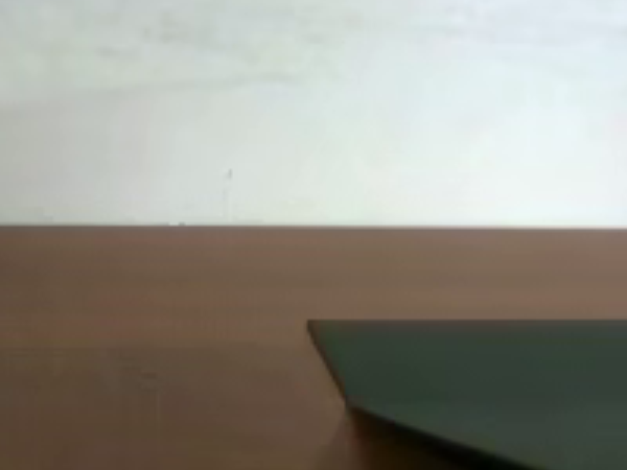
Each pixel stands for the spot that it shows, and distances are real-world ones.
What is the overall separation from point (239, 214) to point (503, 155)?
0.547 feet

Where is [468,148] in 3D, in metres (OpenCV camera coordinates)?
(0.090, -0.051, 0.668)

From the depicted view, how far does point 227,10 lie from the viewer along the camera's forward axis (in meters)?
0.589

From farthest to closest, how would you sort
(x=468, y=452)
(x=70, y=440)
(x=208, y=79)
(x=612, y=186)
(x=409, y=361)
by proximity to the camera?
1. (x=612, y=186)
2. (x=208, y=79)
3. (x=409, y=361)
4. (x=70, y=440)
5. (x=468, y=452)

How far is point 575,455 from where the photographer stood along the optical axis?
0.339 metres

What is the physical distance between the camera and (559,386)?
1.688ft

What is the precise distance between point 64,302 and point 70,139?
0.116 meters

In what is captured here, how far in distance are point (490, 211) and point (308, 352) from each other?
0.222 m

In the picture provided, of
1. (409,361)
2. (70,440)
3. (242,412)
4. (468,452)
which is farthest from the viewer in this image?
(409,361)

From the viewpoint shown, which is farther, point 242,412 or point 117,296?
point 117,296

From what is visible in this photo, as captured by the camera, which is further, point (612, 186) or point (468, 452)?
point (612, 186)

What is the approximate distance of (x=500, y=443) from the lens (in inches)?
14.89

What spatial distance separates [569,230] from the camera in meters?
0.709

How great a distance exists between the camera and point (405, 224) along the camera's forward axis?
67.7cm

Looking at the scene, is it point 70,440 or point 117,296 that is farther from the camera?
point 117,296

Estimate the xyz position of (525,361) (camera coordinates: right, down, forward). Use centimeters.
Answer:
(10.2, 6.4, 53.4)

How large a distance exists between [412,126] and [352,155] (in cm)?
3.9

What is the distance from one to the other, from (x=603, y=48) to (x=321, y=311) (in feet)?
0.808

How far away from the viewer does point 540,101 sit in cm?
66.8

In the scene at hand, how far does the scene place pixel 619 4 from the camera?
0.656 metres

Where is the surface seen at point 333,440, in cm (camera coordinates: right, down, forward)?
(0.8, 8.8, 44.1)

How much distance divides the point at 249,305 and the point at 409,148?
0.164 meters

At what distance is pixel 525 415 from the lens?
0.461m
